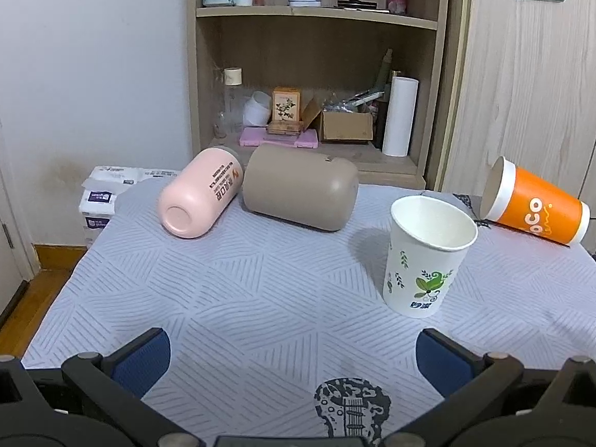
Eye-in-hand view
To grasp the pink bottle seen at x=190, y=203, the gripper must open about 57 mm.
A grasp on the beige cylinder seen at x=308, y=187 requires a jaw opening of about 75 mm.
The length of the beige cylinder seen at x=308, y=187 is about 115 mm.
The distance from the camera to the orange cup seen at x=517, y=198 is 385 mm.
